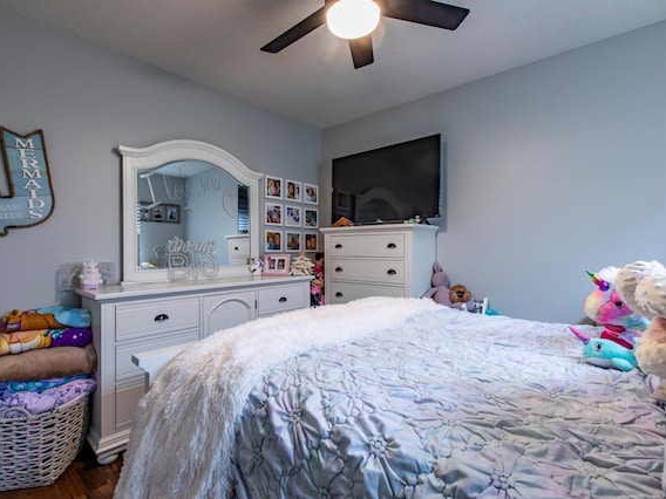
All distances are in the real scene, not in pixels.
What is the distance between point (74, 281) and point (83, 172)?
70 centimetres

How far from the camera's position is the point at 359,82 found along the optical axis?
2.69 metres

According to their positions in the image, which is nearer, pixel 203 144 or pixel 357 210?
pixel 203 144

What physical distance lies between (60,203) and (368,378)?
7.17 ft

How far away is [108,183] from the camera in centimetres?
221

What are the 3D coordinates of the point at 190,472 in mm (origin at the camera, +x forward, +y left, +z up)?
(918, 401, -628)

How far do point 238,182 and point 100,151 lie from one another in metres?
1.05

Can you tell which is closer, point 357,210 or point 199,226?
point 199,226

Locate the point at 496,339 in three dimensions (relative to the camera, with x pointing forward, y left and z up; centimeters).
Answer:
(137, -67, -37)

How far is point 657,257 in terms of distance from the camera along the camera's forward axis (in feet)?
6.67

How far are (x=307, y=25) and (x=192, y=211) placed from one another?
1631mm

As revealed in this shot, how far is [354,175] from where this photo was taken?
10.6 feet

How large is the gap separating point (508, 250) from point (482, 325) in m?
1.21

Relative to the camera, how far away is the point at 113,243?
87.7 inches

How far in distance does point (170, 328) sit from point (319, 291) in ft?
4.87

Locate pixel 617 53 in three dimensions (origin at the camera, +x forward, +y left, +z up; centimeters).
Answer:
(215, -182, 126)

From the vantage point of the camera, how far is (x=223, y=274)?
9.16ft

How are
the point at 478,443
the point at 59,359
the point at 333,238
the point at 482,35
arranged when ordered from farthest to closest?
the point at 333,238 → the point at 482,35 → the point at 59,359 → the point at 478,443

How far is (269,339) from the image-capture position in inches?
45.8

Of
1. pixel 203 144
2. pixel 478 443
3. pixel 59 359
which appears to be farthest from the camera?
pixel 203 144

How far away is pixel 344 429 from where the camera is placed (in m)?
0.73

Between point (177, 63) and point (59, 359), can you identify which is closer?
point (59, 359)

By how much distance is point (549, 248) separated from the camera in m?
2.39
